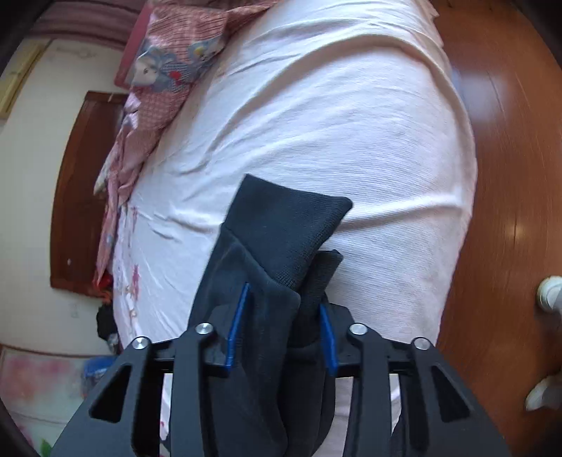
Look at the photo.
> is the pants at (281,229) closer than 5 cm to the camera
No.
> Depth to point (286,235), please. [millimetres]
About 109 mm.
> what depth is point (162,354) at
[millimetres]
About 64 mm.
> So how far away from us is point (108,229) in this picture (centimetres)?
About 95.9 cm.
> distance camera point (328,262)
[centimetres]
About 10.2 cm.
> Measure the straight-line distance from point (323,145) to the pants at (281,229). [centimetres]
About 7.2 cm.
